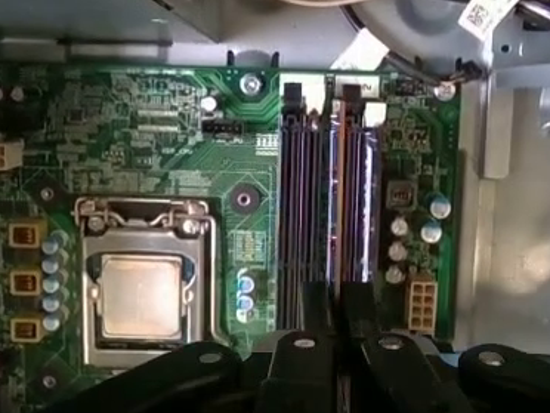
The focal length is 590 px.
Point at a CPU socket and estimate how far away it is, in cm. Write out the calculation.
Location: (150, 249)
Endpoints: (82, 283), (214, 281)
Apparent size = √((214 − 82)² + (283 − 281)²) = 132 px
Actual size ≈ 5.0 cm
Distance = focal length × actual size ÷ apparent size = 590 × 5.0 ÷ 132 = 22.3 cm
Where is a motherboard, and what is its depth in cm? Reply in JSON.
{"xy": [45, 227], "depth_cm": 22.1}
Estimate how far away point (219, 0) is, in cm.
22.2
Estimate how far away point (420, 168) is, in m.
0.222
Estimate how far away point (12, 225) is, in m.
0.215
